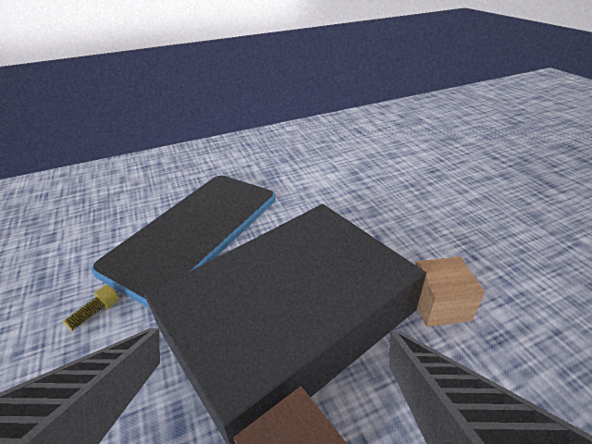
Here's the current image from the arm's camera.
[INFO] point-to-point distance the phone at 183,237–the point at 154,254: 2.8 cm
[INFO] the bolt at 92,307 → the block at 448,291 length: 23.3 cm
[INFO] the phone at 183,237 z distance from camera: 30.7 cm
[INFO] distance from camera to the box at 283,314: 20.5 cm
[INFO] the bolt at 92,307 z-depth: 25.0 cm
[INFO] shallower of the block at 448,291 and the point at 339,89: The block at 448,291
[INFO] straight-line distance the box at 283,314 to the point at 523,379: 14.3 cm
